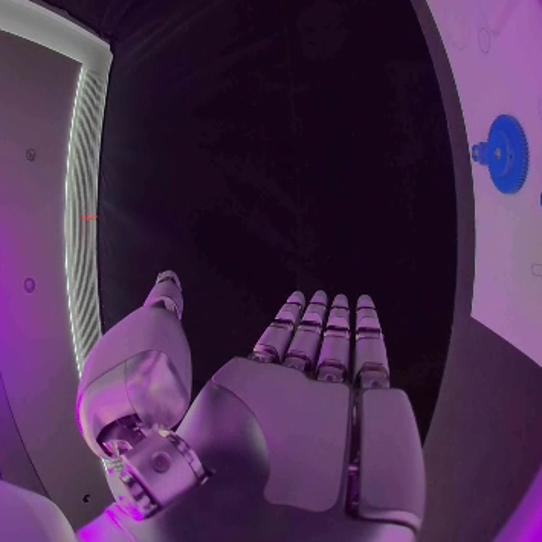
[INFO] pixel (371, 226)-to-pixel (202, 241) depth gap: 8.6 inches.
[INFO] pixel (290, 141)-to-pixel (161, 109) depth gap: 7.7 inches.
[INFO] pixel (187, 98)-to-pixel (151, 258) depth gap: 6.0 inches.
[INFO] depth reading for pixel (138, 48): 33.9 inches.
